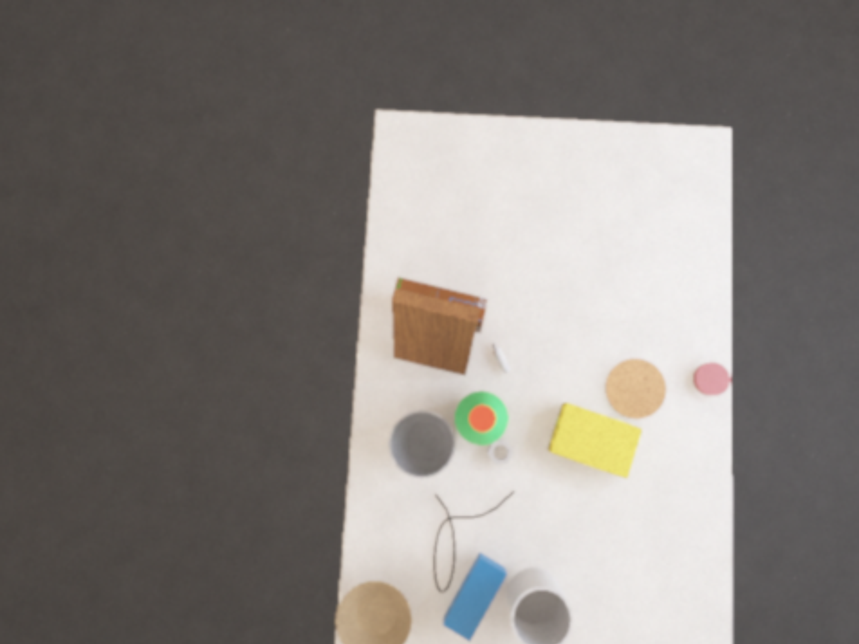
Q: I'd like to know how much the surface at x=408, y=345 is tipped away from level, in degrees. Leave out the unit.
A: 70
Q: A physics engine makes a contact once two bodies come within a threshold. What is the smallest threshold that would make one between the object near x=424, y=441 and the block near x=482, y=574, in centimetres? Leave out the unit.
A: 13.1
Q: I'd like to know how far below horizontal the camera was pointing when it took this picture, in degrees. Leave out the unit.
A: 82
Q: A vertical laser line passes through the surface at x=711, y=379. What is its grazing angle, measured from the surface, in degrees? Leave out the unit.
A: 90
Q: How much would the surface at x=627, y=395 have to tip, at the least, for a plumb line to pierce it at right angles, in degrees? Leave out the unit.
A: 0
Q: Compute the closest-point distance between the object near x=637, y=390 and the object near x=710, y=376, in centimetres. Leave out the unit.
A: 4.0
